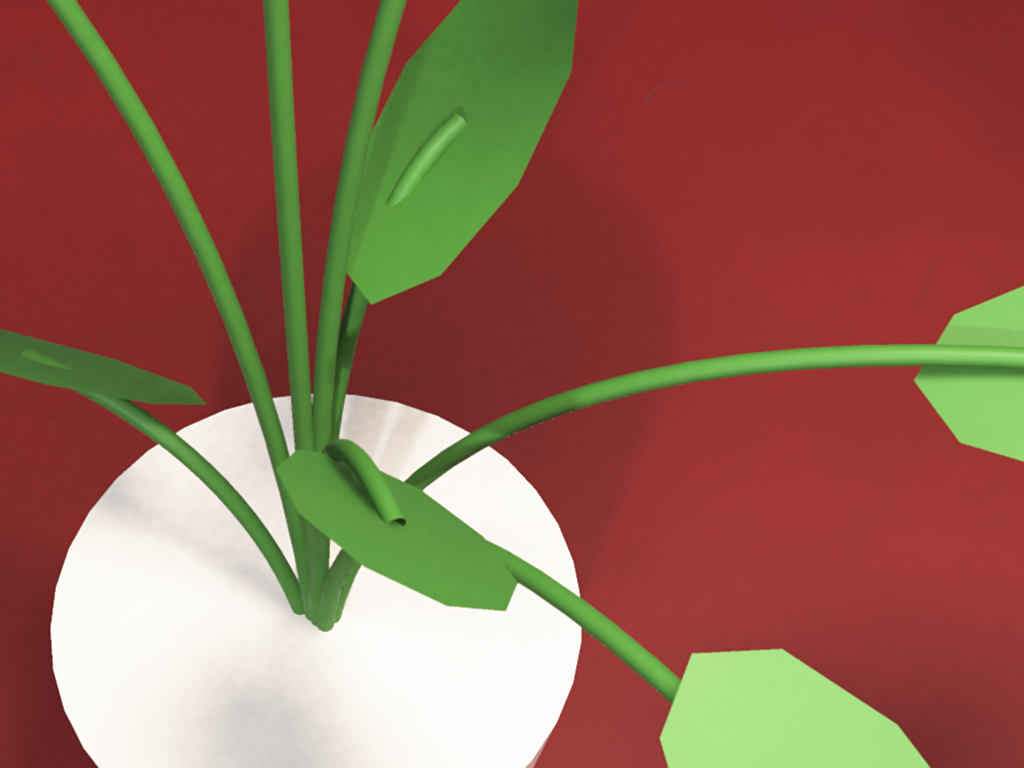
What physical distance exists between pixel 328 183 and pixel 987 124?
0.203 meters

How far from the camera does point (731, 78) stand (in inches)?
30.76

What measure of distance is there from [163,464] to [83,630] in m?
0.045

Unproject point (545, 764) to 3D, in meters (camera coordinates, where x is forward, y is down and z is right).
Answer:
(0.652, 0.098, 0.009)

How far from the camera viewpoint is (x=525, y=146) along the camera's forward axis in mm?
456

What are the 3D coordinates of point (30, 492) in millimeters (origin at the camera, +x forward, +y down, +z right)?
(693, 30, -132)

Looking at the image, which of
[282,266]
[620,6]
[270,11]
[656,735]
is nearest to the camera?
[270,11]

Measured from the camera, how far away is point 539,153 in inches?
30.04

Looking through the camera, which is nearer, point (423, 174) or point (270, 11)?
point (270, 11)

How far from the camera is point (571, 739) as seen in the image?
656mm

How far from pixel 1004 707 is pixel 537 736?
0.575ft

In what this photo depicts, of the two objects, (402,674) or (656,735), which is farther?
(656,735)

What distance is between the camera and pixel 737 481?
2.299 feet

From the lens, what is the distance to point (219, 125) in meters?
0.766

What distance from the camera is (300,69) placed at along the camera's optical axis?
30.67 inches

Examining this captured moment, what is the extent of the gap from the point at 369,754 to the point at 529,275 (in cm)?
23.2

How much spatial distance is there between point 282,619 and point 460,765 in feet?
0.173

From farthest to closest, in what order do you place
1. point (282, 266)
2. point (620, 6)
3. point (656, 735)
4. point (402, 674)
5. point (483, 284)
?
point (620, 6) → point (483, 284) → point (656, 735) → point (402, 674) → point (282, 266)

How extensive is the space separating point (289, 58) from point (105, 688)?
0.191 m

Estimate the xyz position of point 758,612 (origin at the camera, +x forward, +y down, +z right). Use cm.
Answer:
(67.8, 6.2, 6.6)

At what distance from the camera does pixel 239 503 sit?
52.9cm

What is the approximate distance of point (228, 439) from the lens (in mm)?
580

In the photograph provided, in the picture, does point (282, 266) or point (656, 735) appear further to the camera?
point (656, 735)
